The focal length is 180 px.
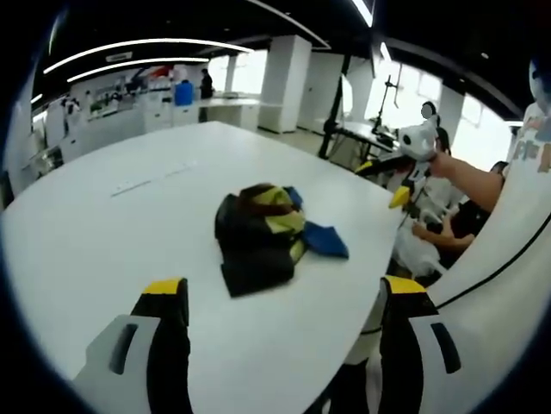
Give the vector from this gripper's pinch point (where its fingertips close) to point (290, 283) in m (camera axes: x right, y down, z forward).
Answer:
(0.014, 0.069, 0.134)

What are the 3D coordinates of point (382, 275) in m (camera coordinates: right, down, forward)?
(0.186, 0.133, 0.285)

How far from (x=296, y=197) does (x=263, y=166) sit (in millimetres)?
228

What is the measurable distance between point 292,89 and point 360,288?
14.641 feet

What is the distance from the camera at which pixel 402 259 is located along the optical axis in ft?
2.502

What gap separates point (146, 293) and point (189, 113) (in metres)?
2.615

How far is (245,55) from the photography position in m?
4.280

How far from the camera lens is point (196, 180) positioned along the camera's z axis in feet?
1.478

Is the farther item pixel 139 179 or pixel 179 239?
pixel 139 179

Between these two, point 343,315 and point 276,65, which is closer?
point 343,315

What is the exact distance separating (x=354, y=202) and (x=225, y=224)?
372mm

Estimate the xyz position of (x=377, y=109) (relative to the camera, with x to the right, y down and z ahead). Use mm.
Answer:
(2300, -2291, 3584)

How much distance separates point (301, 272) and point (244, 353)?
15.4 cm

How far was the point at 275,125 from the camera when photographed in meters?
4.042

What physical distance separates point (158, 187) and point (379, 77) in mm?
4877

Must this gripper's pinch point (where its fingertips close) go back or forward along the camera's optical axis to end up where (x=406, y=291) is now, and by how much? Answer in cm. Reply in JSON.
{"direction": "back", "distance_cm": 4.5}

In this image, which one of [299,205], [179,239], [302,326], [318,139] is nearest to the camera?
[302,326]

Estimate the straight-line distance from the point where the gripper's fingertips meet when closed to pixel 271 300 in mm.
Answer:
135

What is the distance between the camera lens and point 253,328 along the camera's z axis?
19.1cm

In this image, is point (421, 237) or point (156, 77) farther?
point (156, 77)

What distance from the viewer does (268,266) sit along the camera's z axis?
0.812ft

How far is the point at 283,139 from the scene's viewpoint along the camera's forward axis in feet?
12.481

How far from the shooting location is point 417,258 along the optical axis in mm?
682

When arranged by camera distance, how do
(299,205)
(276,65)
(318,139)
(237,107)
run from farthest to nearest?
(318,139) > (276,65) > (237,107) > (299,205)

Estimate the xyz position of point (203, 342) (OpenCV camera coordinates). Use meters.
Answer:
(-0.095, 0.167, 0.158)

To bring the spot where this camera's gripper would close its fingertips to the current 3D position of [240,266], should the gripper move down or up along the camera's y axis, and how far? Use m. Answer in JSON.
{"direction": "down", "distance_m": 0.037}

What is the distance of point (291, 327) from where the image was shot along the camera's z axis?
0.654ft
